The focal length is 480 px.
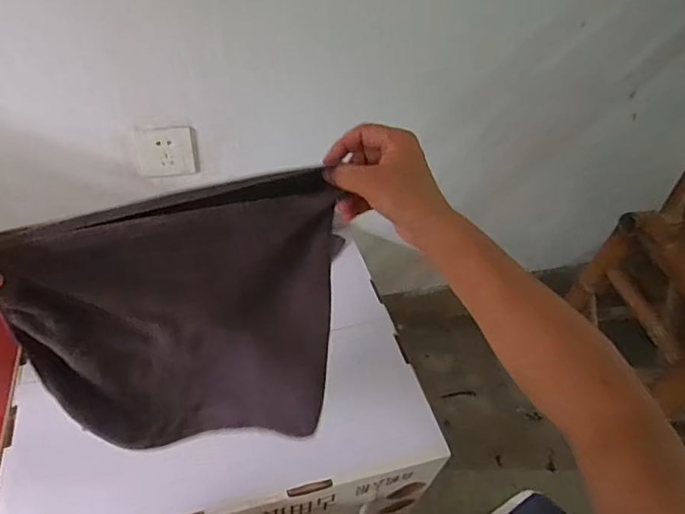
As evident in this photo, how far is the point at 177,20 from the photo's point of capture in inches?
25.51

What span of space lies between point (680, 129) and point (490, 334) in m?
0.682

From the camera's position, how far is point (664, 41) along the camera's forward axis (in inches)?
32.72

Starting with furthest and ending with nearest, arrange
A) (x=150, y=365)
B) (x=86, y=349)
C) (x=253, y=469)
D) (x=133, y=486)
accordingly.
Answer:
1. (x=253, y=469)
2. (x=133, y=486)
3. (x=150, y=365)
4. (x=86, y=349)

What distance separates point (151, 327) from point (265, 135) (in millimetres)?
460

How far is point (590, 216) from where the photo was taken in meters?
1.083

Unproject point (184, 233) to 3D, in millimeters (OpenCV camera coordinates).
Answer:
(-136, -20, 410)

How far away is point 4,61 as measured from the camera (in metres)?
0.624

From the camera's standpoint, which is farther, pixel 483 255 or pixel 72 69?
pixel 72 69

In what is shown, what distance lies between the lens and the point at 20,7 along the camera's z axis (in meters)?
0.587

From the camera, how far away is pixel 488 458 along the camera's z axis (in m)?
1.107

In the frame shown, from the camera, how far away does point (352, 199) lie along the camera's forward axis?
429mm

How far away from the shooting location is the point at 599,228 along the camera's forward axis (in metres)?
1.082

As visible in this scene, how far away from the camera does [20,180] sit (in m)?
0.739

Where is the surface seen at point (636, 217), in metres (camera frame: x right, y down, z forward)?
(0.596, -0.080, 1.006)

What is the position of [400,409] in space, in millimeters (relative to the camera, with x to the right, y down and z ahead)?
(93, 246, 788)

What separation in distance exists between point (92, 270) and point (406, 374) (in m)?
0.537

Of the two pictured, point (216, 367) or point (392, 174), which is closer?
point (392, 174)

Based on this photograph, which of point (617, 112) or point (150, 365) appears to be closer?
point (150, 365)

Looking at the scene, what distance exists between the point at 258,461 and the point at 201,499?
0.104 metres

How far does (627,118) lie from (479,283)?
769 millimetres

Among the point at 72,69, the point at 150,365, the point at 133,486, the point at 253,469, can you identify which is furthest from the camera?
the point at 253,469

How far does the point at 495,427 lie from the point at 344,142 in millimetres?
901
